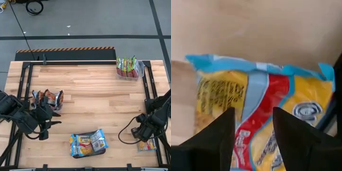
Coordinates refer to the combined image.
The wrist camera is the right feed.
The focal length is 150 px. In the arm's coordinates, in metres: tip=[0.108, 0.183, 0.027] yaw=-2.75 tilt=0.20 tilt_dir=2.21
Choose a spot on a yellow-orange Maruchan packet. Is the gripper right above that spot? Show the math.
Yellow-orange Maruchan packet: at (233, 90)
Spot straight below the gripper: (255, 107)
Error right in the picture ~ -0.016 m
Error up in the picture ~ 0.014 m
Picture right, in the arm's axes = (cos(yaw), sin(yaw)) = (cos(-2.75), sin(-2.75)) = (-0.924, -0.382)
Picture up, in the arm's axes = (-sin(yaw), cos(yaw)) = (0.382, -0.924)
Move = error right * picture right + error up * picture up = -0.016 * (-0.924, -0.382) + 0.014 * (0.382, -0.924) = (0.020, -0.007) m
Target = tip + move = (0.108, 0.183) + (0.020, -0.007) = (0.128, 0.176) m
Length of the move = sqrt(0.020**2 + (-0.007)**2) = 0.021 m
Lined up (within 0.02 m)? 0.021 >= 0.02, so no
